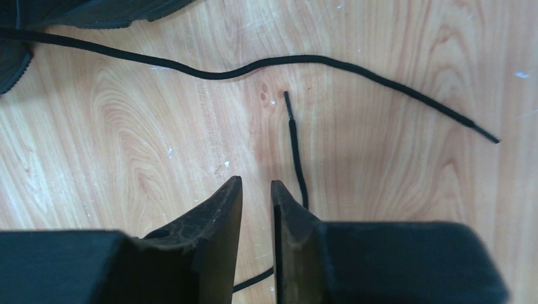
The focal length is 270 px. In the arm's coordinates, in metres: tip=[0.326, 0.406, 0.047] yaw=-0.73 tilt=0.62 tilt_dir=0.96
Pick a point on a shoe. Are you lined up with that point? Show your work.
Shoe: pixel (60, 12)
Where the gripper would land if lowered straight down: (261, 165)
Error right in the image ≈ -0.087 m
Error up in the image ≈ 0.087 m
Image right, in the arm's axes = (cos(yaw), sin(yaw)) = (cos(-0.73), sin(-0.73)) = (0.745, -0.667)
Image up, in the arm's axes = (-sin(yaw), cos(yaw)) = (0.667, 0.745)
Move = error right × image right + error up × image up = -0.087 × (0.745, -0.667) + 0.087 × (0.667, 0.745) = (-0.007, 0.123) m
Target = tip + move = (0.326, 0.406) + (-0.007, 0.123) = (0.319, 0.529) m
Length of the move = √((-0.007)² + 0.123²) = 0.123 m
Lined up (within 0.02 m)? 0.123 ≥ 0.02, so no
